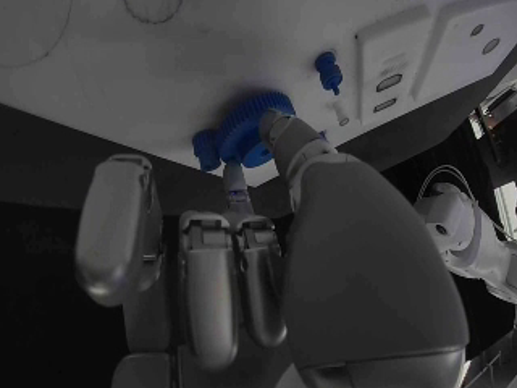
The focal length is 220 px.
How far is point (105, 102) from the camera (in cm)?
8.7
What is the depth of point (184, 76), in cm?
10.0
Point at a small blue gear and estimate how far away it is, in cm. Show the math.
Position in the image: (238, 139)
Endpoints: (236, 160), (270, 93)
Size in the image = √((270 − 236)² + (160 − 93)²) = 75 px
Physical size ≈ 4.7 cm
Distance from the camera = focal length × physical size ÷ size in the image = 220 × 4.7 ÷ 75 = 13.8 cm
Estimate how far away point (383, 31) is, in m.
0.109
